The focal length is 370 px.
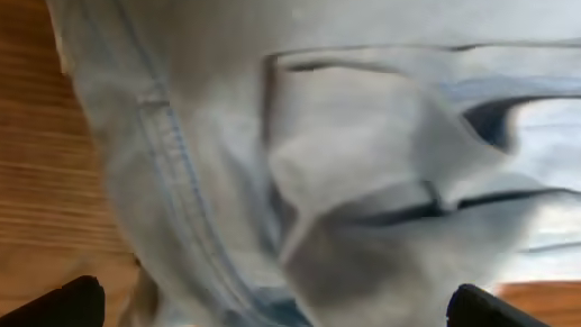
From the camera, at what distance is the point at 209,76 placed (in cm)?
9.1

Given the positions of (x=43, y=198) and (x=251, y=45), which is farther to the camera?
(x=43, y=198)

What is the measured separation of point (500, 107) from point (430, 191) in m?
0.03

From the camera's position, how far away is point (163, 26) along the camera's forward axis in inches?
3.43

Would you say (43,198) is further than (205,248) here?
Yes

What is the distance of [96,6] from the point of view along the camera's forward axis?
0.09 metres

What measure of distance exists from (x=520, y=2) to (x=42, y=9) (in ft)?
0.43

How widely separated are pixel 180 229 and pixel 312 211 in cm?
3.8

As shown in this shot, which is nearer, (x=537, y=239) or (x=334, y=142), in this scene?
(x=334, y=142)

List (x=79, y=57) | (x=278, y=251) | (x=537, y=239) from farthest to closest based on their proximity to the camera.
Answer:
(x=537, y=239), (x=278, y=251), (x=79, y=57)

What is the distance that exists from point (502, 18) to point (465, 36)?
1.1cm

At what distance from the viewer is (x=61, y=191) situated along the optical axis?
124mm

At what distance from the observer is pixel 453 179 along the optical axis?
0.11 m

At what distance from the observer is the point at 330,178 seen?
105 mm

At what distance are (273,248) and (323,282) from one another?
1.7 cm

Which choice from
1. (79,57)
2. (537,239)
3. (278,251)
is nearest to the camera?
(79,57)

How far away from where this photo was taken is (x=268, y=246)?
11.0 centimetres

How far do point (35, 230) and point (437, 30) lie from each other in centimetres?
15.0

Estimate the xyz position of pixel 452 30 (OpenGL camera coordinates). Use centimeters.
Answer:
(4.4, 3.6, -10.0)

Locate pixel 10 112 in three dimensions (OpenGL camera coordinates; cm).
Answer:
(-8.6, 1.6, -10.9)

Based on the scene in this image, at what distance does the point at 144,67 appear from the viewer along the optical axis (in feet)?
0.29

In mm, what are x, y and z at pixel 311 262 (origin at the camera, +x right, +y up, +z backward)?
(6, -29, -107)

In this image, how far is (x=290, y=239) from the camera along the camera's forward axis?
0.352 ft
